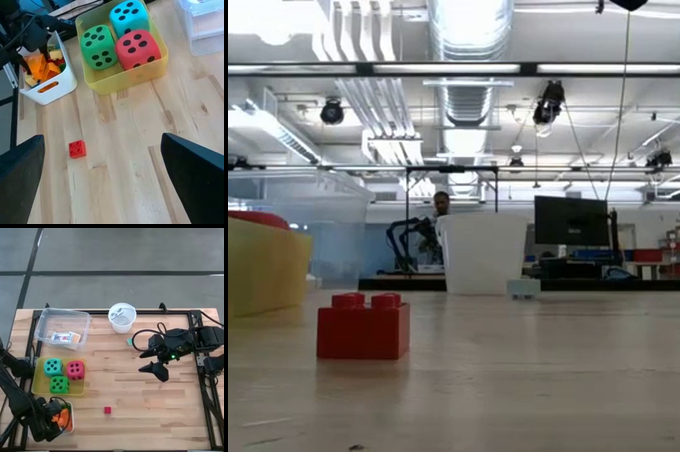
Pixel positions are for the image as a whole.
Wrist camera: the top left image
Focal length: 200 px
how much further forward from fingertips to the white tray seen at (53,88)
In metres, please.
0.400 metres
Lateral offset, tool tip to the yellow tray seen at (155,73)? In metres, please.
0.137 metres right
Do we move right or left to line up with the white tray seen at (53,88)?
Left
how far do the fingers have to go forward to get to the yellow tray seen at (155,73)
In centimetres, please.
35.7 centimetres
